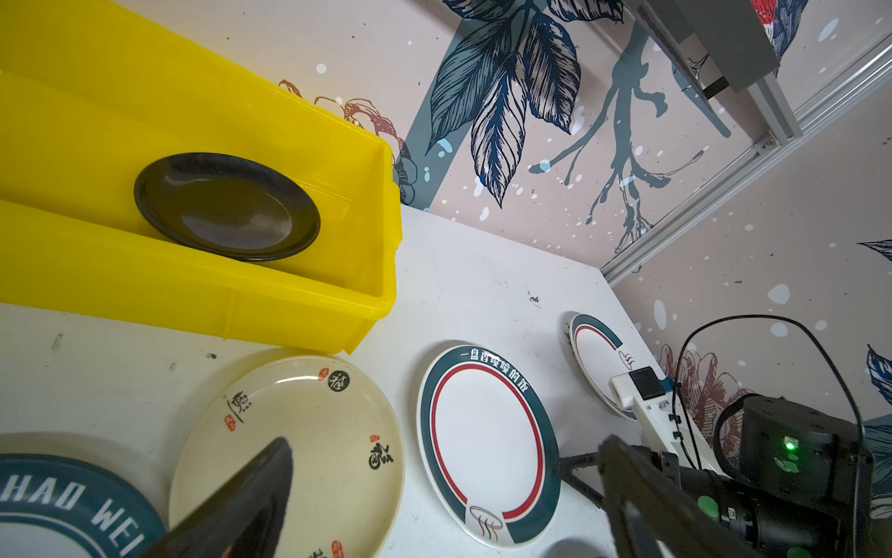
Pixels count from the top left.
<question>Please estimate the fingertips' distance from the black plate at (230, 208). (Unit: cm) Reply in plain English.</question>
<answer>roughly 33.8cm</answer>
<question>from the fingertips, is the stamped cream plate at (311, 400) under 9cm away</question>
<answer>no</answer>
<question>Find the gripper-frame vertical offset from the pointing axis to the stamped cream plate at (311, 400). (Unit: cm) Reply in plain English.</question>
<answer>You'd move 11.8cm down.</answer>
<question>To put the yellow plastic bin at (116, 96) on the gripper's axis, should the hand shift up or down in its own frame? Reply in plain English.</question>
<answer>It's up.</answer>
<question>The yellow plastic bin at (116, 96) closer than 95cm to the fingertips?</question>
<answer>yes</answer>
